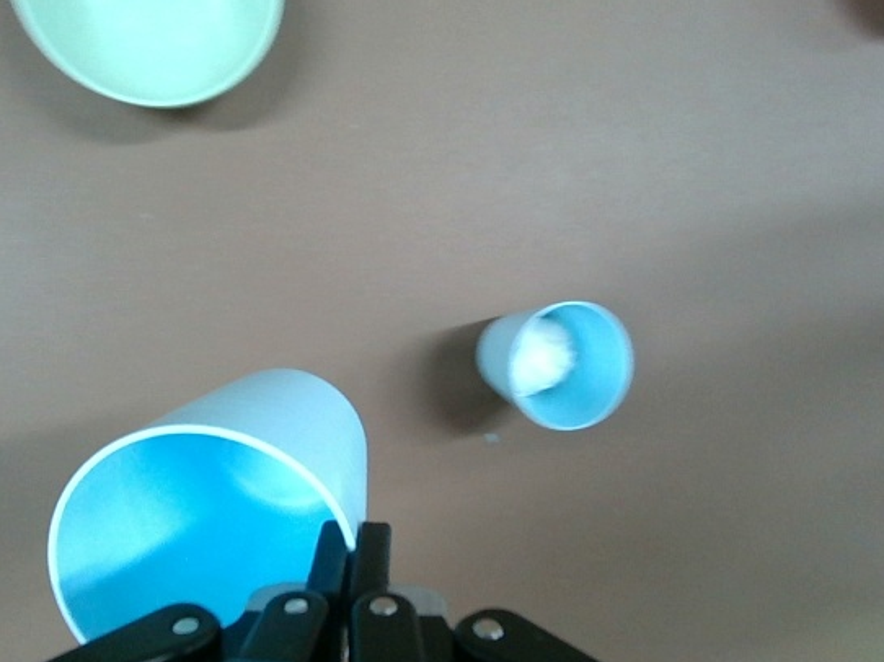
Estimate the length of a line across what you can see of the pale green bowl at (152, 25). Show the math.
Real size ~ 12.6 cm
Opposite edges: (25, 26), (278, 26)
Size in pixels = 278 - 25 = 253 px
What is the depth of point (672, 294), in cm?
47.3
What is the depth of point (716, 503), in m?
0.498
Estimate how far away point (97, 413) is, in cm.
39.1
